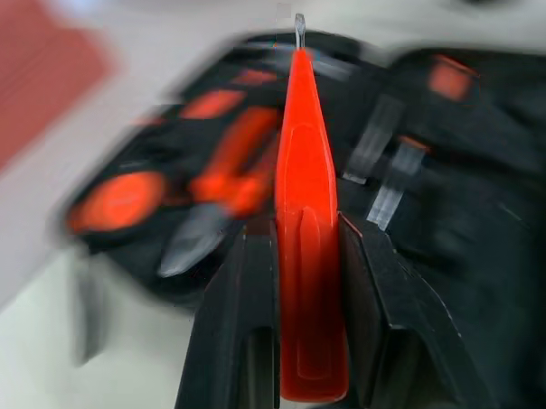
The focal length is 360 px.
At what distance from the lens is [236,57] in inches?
12.06

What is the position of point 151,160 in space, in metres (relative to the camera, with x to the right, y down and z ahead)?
(-0.081, -0.030, 0.242)

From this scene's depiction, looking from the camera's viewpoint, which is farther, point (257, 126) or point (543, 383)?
point (257, 126)

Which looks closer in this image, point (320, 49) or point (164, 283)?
point (164, 283)

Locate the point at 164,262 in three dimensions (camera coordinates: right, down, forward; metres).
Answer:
(-0.059, 0.032, 0.199)

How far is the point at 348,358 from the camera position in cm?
8.2

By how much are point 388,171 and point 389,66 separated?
10.0 cm

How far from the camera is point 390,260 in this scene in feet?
0.228

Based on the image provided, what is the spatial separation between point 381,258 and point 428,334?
1.7 cm

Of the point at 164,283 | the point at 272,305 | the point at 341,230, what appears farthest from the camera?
the point at 164,283

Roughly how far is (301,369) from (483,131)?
0.654 feet

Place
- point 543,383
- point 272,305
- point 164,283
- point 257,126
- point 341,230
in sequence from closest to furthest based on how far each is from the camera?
point 272,305
point 341,230
point 543,383
point 164,283
point 257,126

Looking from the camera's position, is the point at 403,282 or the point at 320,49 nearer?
the point at 403,282

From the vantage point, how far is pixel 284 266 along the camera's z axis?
0.274 ft

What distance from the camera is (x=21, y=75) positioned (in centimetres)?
31.8

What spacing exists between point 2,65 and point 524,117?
39.9cm

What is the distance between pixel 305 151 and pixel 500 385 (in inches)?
5.16

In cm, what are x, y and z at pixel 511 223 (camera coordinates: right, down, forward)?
(12.2, 1.0, 18.1)

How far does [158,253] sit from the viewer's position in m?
0.202

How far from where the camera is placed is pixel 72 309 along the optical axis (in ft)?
0.784

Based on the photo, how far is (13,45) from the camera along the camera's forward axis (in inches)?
12.19

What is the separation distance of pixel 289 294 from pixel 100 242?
0.553 feet

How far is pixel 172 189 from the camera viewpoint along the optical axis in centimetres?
22.1
